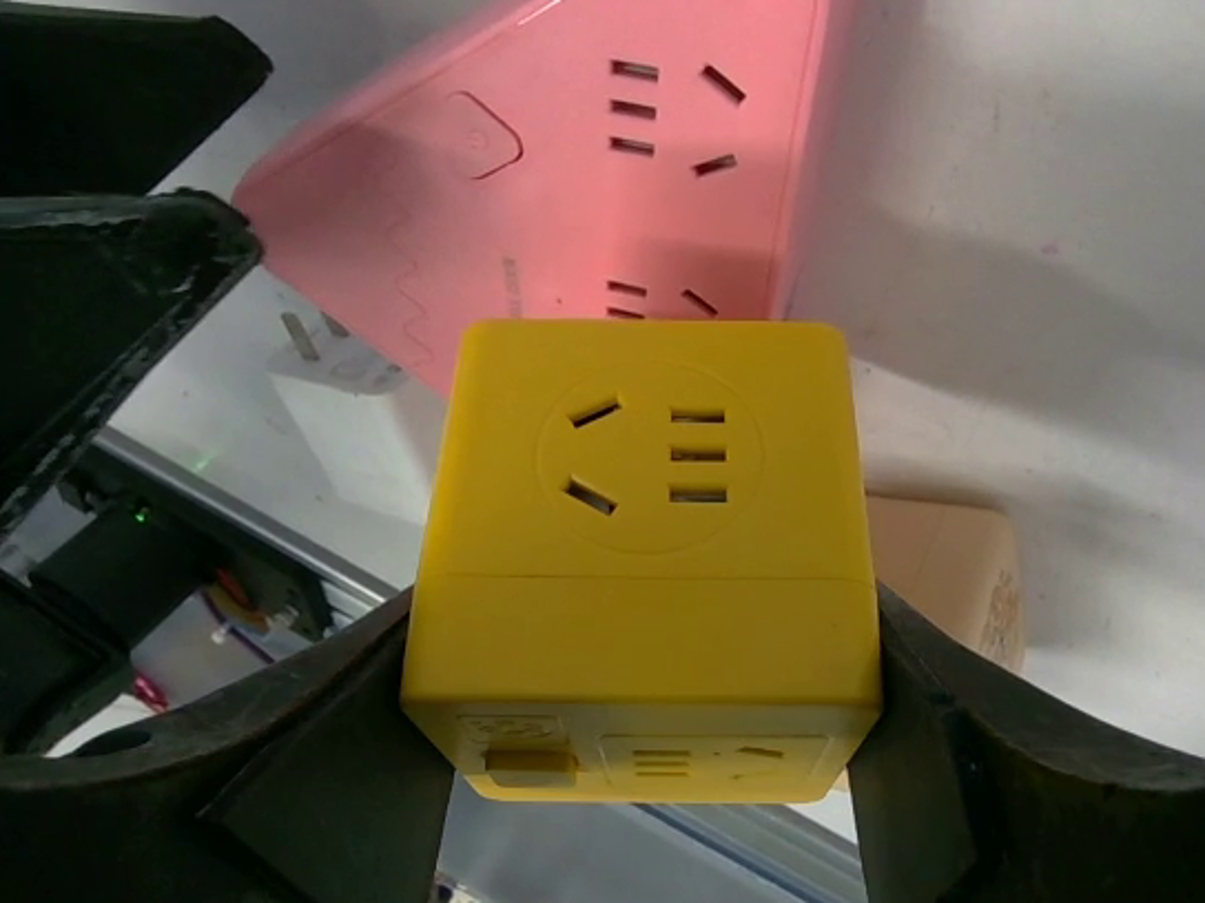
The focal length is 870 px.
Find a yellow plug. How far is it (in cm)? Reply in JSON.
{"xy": [645, 616], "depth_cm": 10.5}
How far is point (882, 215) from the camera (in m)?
0.168
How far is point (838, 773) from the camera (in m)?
0.122
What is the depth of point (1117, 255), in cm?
15.2
